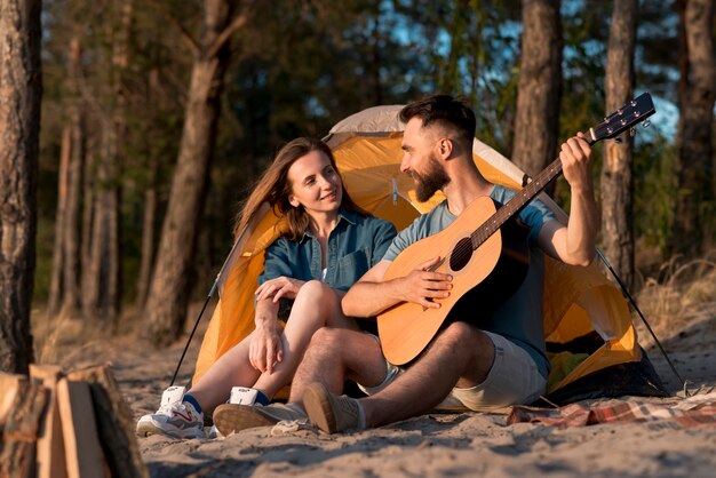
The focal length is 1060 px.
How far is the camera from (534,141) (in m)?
7.61

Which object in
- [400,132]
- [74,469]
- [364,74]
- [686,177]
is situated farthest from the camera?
[364,74]

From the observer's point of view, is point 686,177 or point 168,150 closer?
point 686,177

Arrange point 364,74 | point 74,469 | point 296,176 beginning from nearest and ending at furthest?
point 74,469
point 296,176
point 364,74

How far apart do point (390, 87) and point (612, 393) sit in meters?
16.6

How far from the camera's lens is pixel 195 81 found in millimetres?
10781

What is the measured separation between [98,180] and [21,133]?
30.4ft

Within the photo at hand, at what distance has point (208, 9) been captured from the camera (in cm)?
1100

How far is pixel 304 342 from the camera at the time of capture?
4.38 m

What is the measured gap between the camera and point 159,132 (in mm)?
15266

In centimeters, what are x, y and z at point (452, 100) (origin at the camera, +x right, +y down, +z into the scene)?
(42, -61, 467)

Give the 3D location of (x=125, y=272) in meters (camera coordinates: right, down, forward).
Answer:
(-5.25, 0.76, 23.86)

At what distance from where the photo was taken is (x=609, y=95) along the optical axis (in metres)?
7.57

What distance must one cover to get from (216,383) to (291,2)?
29.1 ft

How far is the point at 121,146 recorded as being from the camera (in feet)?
51.3

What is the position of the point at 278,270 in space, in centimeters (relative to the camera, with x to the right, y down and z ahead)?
(-38, 15, 502)

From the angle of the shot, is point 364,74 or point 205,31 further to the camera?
point 364,74

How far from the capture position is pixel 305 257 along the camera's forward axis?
5105 millimetres

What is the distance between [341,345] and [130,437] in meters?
1.43

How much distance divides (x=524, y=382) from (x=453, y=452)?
3.96 ft

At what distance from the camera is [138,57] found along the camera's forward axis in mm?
15227

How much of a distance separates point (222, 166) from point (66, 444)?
1606 centimetres

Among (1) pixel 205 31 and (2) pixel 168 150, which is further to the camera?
(2) pixel 168 150
